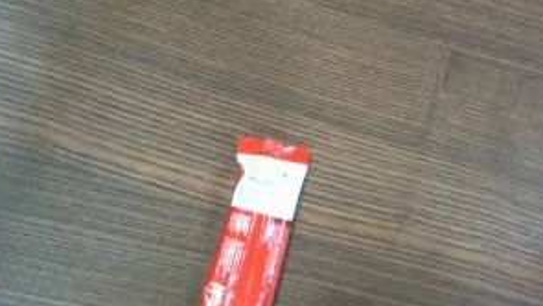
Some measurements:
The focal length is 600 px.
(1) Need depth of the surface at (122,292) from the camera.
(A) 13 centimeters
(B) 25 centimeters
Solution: (B)
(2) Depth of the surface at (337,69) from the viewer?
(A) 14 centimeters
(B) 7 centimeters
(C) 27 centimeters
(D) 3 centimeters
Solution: (C)
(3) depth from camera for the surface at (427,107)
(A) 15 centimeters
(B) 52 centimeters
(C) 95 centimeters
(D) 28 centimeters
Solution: (D)
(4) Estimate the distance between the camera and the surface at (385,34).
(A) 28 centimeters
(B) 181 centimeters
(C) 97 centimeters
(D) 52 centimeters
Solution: (A)
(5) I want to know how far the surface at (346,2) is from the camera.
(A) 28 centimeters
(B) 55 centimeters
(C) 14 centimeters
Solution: (A)
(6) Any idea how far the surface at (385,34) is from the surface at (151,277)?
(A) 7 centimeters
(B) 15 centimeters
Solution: (B)
